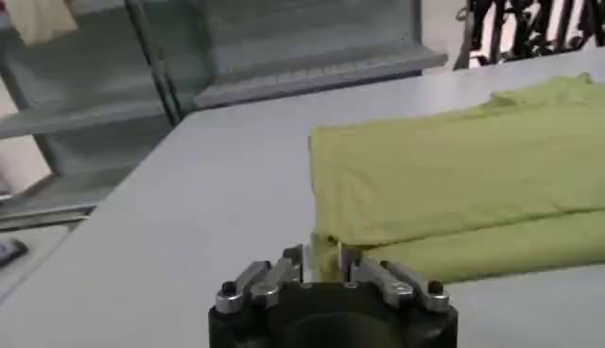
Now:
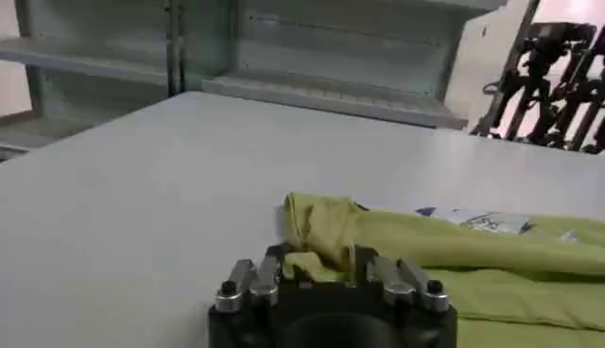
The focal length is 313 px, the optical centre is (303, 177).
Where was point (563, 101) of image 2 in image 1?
[535, 4]
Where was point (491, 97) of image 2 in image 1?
[463, 24]
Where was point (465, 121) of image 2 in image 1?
[446, 56]
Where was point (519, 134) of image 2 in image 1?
[502, 50]
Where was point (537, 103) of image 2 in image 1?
[510, 15]
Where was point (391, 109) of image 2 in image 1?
[373, 66]
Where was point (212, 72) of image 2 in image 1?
[199, 86]
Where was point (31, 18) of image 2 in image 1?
[22, 91]
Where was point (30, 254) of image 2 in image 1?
[146, 271]
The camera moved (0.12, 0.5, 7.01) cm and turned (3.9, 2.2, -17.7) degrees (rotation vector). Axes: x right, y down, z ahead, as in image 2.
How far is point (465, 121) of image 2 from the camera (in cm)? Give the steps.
Match in image 1: (446, 56)
Lens distortion: small
With the camera's turn undone = (446, 56) rotated by (-3.9, -2.2, 17.7) degrees = (455, 127)
Parallax in x = 455 - 465 = -10 px
Pixels from centre = 455 - 303 = 152 px
Depth = (focal length × move right - pixels from centre × move ahead) / parallax = (313 × 0.12 - 152 × 7.01) / (-10) = (37.56 - 1065.52) / (-10) = -1027.96 / (-10) = 102.8 cm
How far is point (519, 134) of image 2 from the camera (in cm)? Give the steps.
Match in image 1: (502, 50)
Lens distortion: small
With the camera's turn undone = (502, 50) rotated by (-3.9, -2.2, 17.7) degrees = (507, 138)
Parallax in x = 507 - 519 = -12 px
Pixels from centre = 507 - 303 = 204 px
Depth = (focal length × move right - pixels from centre × move ahead) / parallax = (313 × 0.12 - 204 × 7.01) / (-12) = (37.56 - 1430.04) / (-12) = -1392.48 / (-12) = 116.0 cm
